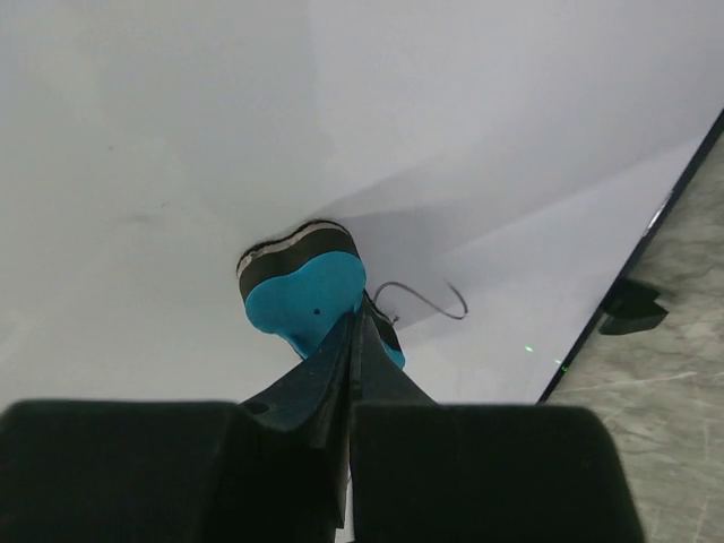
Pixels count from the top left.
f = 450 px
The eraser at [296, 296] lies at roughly 14.0 cm from the camera.
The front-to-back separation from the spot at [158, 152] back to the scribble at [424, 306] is 6.7 cm.
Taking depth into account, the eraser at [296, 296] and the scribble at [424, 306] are 7.8 cm apart.
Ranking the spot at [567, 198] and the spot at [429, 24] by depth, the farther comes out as the spot at [567, 198].
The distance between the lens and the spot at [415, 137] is 14.9 cm.
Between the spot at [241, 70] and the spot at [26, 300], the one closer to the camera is the spot at [241, 70].
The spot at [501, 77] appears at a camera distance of 14.5 cm.
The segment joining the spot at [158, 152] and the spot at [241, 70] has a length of 3.6 cm.
